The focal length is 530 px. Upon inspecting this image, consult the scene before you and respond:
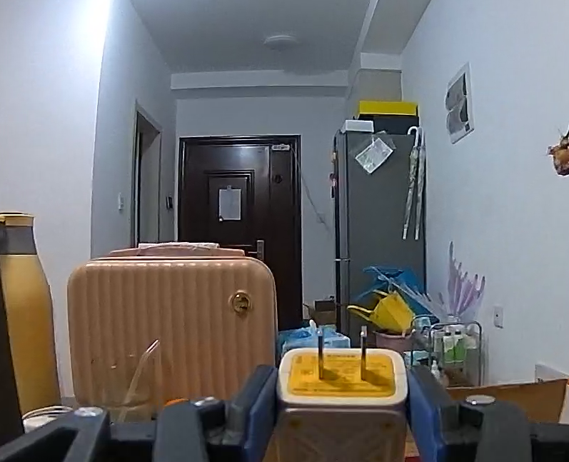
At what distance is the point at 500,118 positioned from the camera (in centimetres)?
205.2

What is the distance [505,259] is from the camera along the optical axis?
6.663 feet

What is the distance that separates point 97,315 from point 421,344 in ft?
6.67

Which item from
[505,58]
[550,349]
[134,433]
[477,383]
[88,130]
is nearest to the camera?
[134,433]

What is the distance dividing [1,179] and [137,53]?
1428mm

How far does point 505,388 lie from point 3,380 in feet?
1.95

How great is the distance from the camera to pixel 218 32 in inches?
157.37

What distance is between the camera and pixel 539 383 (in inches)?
24.64

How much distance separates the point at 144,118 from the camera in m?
3.96

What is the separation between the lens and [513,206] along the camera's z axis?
194.8cm

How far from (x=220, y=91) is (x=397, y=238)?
259.5 cm

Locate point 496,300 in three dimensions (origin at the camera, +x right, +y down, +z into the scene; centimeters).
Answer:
(89.2, 29.2, 211.7)

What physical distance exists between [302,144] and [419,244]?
7.027 feet

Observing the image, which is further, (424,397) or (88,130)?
(88,130)

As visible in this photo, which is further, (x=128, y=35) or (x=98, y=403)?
(x=128, y=35)

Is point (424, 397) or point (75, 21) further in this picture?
point (75, 21)

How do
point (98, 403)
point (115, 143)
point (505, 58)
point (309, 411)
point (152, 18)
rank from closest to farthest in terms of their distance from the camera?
point (309, 411)
point (98, 403)
point (505, 58)
point (115, 143)
point (152, 18)

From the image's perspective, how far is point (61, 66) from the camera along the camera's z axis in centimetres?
291.7

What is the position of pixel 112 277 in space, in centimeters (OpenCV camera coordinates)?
(-24.2, 6.3, 71.9)

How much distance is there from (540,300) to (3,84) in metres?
3.14

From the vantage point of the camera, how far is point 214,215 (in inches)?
200.60

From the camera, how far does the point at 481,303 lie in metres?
2.29

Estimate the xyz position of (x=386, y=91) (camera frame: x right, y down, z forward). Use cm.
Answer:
(78.3, -109.6, 403.1)
